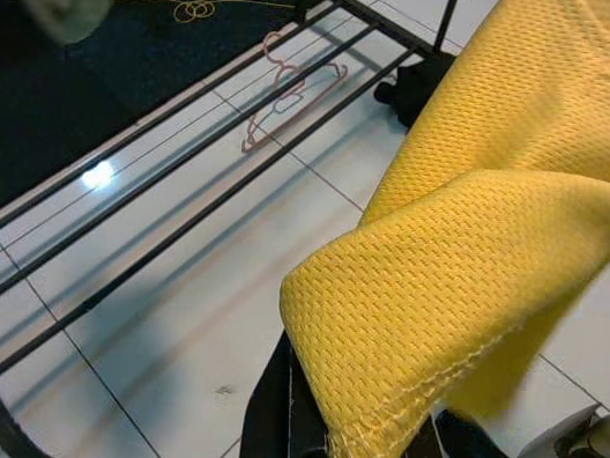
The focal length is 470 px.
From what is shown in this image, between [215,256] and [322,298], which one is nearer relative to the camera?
[322,298]

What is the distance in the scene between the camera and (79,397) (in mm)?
743

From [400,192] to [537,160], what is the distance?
0.098 ft

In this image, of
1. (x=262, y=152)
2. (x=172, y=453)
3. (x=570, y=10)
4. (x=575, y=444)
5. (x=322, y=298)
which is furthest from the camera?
(x=262, y=152)

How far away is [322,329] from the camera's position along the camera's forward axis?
72 mm

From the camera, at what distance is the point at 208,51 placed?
111.0 cm

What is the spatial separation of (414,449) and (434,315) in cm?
1.9

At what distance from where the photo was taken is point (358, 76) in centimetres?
111.3

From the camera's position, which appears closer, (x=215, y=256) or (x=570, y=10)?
(x=570, y=10)

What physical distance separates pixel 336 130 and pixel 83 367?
679mm

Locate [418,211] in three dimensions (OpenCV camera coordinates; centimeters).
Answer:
(1.9, -0.3, 7.8)

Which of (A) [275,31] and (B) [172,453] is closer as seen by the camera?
(B) [172,453]

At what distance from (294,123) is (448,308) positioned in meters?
0.99

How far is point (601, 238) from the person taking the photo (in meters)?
0.09

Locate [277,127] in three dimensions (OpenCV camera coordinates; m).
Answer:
(-0.059, -0.220, 1.017)

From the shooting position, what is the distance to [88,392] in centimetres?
74.6

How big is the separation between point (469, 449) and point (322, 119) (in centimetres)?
61.6

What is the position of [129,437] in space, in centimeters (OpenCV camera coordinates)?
(-27.0, 32.2, 71.6)

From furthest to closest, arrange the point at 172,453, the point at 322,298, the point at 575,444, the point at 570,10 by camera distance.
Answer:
the point at 172,453
the point at 575,444
the point at 570,10
the point at 322,298

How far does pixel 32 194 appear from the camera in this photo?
36.13 inches

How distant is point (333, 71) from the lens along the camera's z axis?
44.00 inches

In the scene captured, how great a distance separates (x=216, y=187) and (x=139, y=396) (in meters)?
0.41

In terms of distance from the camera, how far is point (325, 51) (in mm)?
1142
